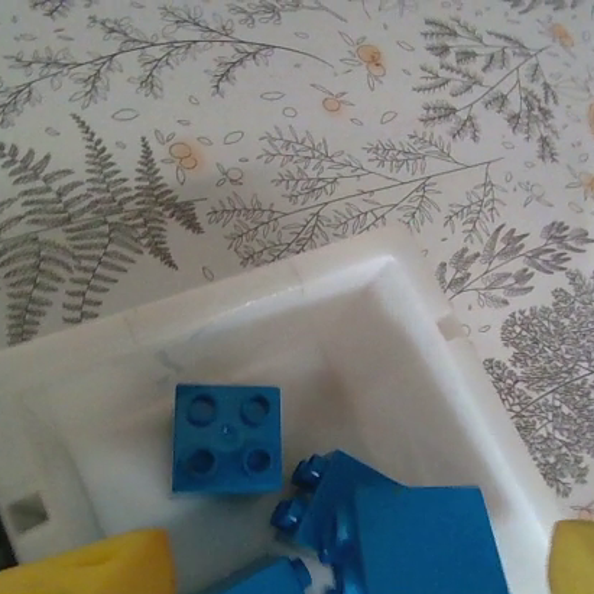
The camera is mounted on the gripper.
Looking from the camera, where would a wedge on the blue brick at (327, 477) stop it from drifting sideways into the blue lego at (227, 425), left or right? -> Left
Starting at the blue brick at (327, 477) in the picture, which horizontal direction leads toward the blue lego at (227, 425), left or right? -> Left
